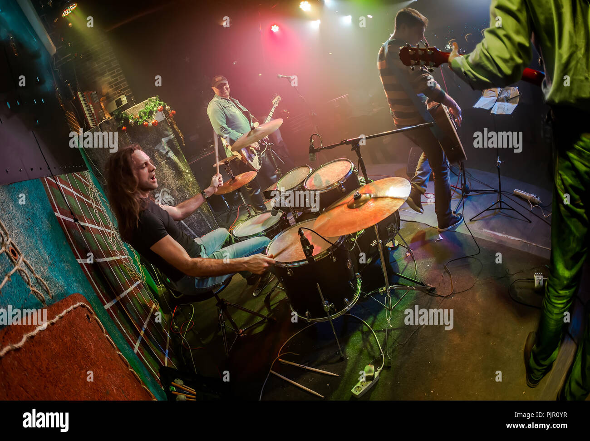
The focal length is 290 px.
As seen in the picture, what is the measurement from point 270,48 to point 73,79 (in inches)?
245

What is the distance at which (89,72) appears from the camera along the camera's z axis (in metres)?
8.56

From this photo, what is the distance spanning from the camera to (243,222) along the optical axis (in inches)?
152

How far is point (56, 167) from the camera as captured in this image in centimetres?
258

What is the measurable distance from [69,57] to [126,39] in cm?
187

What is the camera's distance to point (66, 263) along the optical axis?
6.42ft

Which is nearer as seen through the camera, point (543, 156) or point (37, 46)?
point (37, 46)

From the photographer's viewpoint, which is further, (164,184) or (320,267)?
(164,184)

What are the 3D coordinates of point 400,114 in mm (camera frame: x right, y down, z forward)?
(1400, -1403, 3811)

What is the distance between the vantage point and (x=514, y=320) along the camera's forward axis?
7.85 feet

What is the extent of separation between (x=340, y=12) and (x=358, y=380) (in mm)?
10708

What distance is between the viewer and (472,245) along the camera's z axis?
342cm

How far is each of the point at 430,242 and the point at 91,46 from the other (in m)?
10.4

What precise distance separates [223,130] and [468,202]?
15.5 ft

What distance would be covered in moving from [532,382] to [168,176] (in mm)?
5907

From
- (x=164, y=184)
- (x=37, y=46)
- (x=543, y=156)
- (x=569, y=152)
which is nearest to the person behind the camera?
(x=569, y=152)

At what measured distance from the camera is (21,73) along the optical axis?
2244mm

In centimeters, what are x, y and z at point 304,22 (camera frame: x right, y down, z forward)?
(33, -697, 1014)

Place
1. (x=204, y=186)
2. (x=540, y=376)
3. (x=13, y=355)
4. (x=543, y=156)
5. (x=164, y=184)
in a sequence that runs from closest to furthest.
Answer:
(x=13, y=355) → (x=540, y=376) → (x=543, y=156) → (x=164, y=184) → (x=204, y=186)

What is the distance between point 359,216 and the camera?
2256mm

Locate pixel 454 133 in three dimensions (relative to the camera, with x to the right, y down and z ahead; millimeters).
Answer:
(1949, -1059, 3510)

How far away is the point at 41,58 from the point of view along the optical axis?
2930 millimetres

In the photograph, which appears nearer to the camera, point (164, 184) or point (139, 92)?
point (164, 184)
